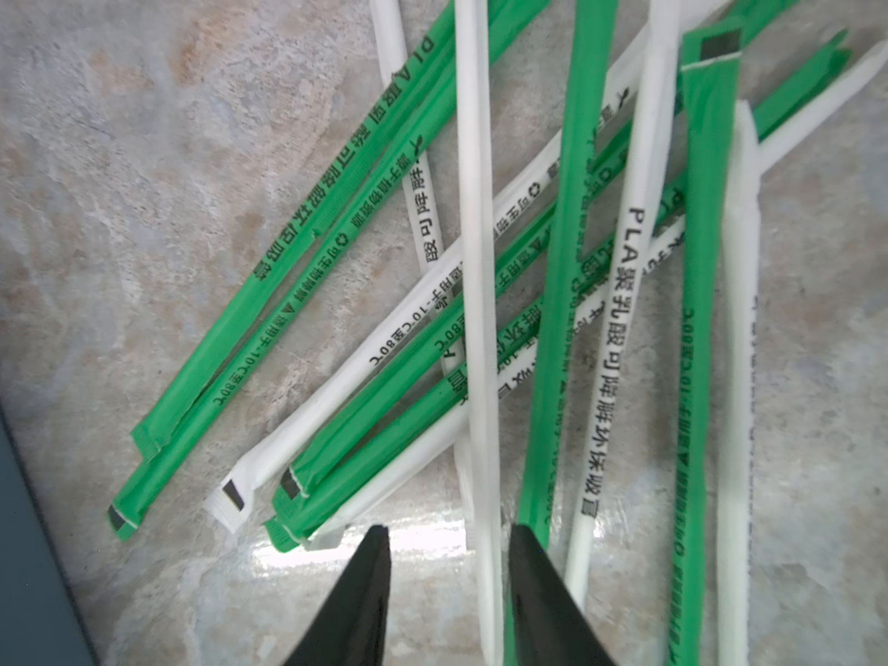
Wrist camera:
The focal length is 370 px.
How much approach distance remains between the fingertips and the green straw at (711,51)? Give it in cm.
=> About 6.0 centimeters.
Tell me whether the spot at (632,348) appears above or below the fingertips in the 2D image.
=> Above.
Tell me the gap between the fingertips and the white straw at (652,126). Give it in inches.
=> About 4.6 inches.
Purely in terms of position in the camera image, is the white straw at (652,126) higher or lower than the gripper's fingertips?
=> Higher.
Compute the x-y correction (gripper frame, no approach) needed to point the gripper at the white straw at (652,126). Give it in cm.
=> 5.3 centimeters right; 9.0 centimeters up.
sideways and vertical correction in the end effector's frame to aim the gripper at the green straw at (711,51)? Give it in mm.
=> 68 millimeters right; 106 millimeters up.
